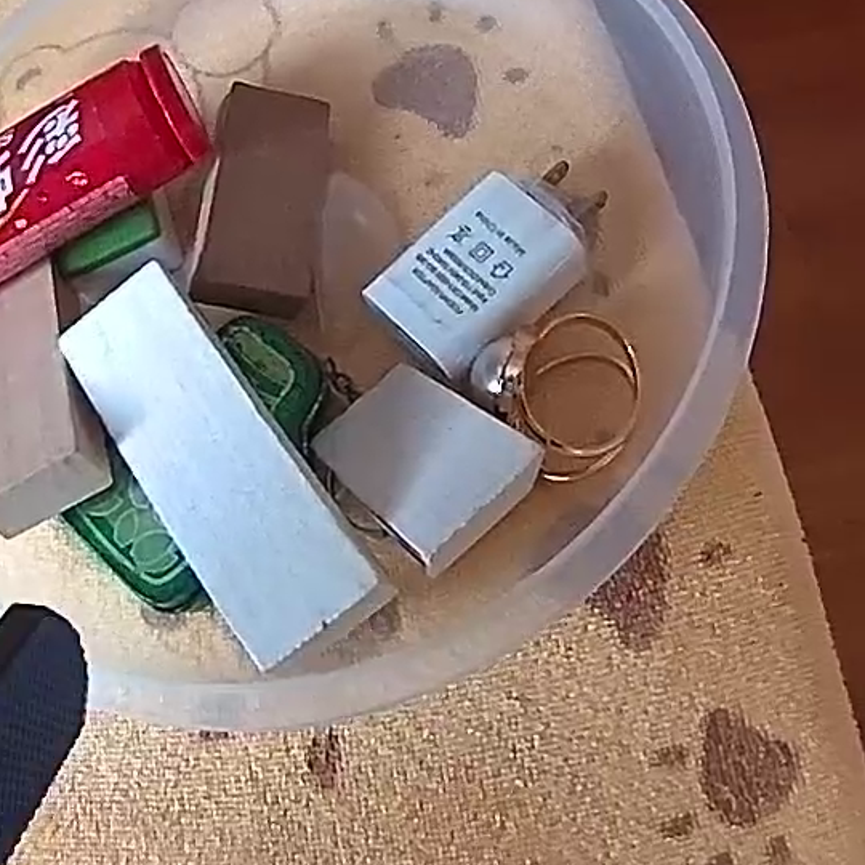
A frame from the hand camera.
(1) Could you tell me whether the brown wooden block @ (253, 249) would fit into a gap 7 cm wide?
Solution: yes
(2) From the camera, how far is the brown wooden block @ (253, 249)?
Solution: 0.224 m
